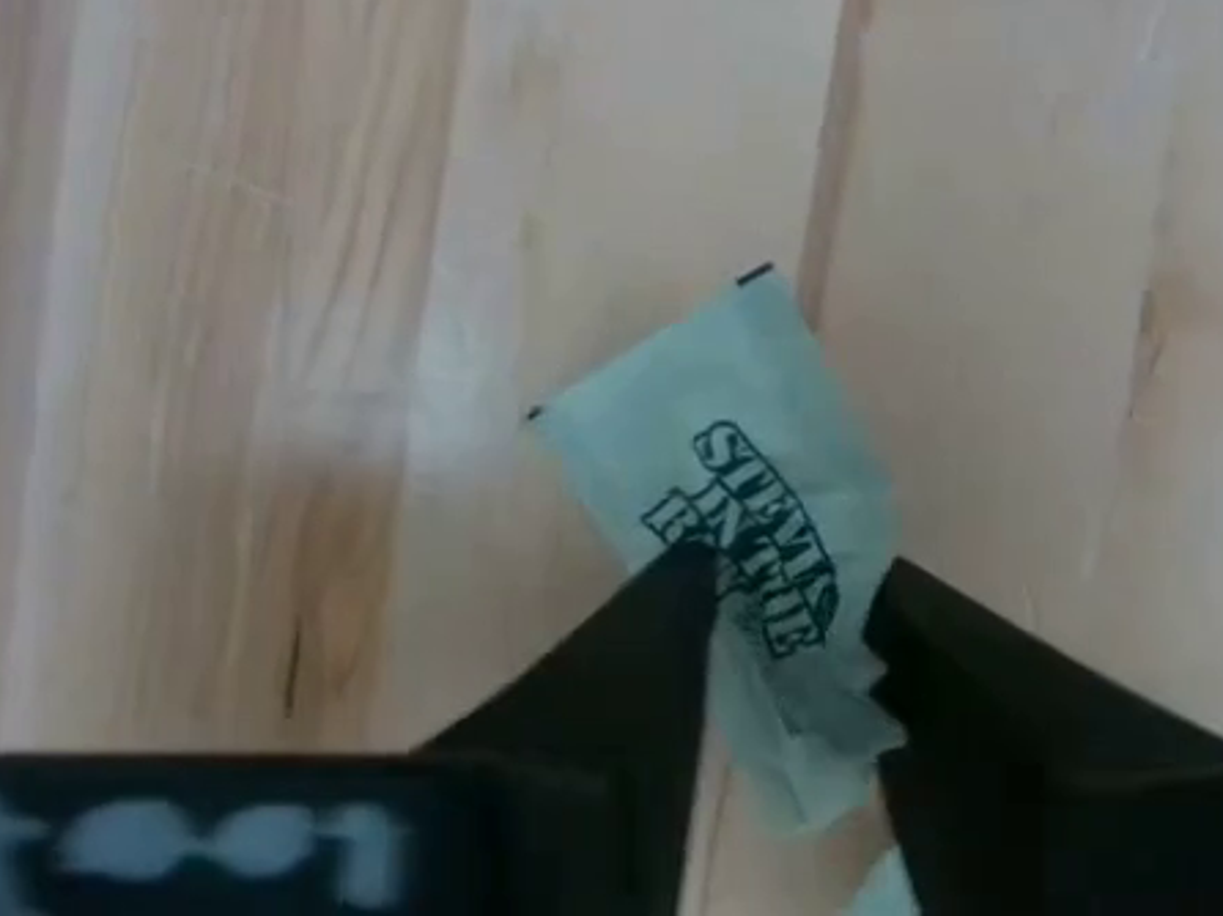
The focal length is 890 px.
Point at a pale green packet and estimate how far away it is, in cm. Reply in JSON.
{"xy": [703, 437], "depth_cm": 9.4}
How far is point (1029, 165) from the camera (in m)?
0.104
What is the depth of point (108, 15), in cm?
9.5
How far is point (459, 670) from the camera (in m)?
0.104
